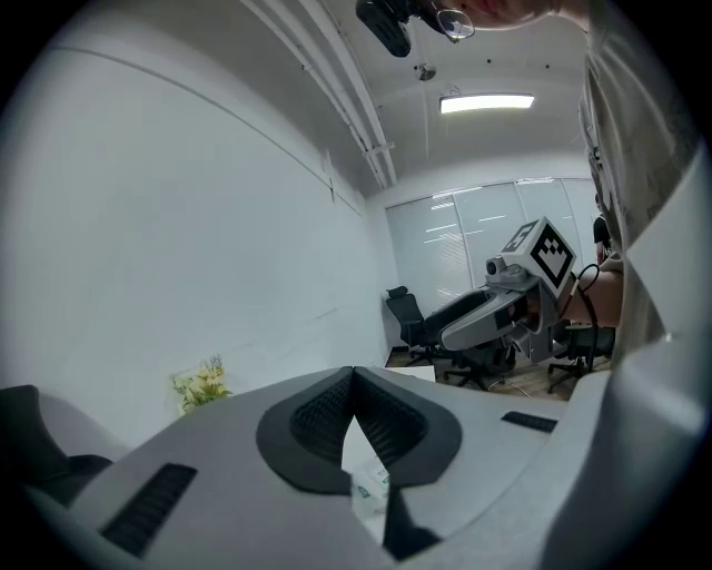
What's the z-distance of point 369,161 from the camera? Use a full sentence.

By my estimate, point 369,161 is 1794 millimeters from the camera.

What is the direct line distance between point 369,161 and point 495,327? Use a full sentence.

The real-world distance between point 369,161 and point 495,327 is approximately 2269 millimeters.

What's the distance to point 292,151 from the camera position? Use a full sentence.

The distance from the camera to point 292,151 is 916 millimeters.

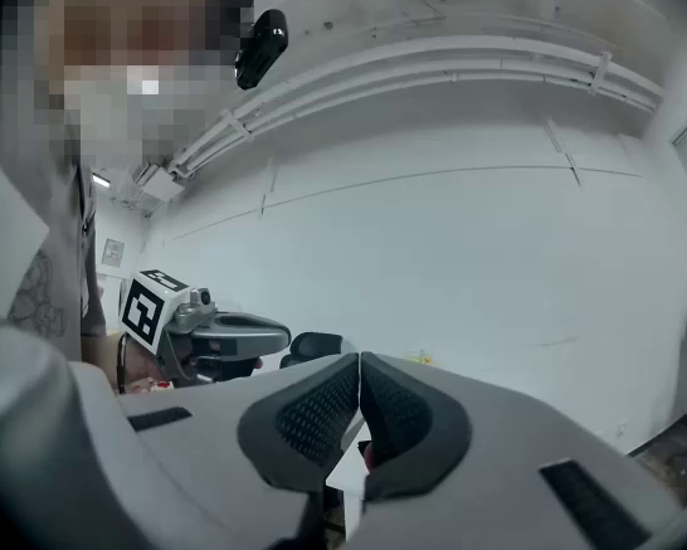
What's the z-distance of point 276,239 from the camera? Use a full sentence.

By my estimate, point 276,239 is 1449 millimeters from the camera.

What is the direct line distance between point 276,239 and point 283,136? Use a full sentence.

The real-world distance between point 276,239 and point 283,136 is approximately 1231 millimeters.

What's the distance to point 283,136 from the camera position? Use a full sentence.

The distance from the camera to point 283,136 is 1725 millimeters.

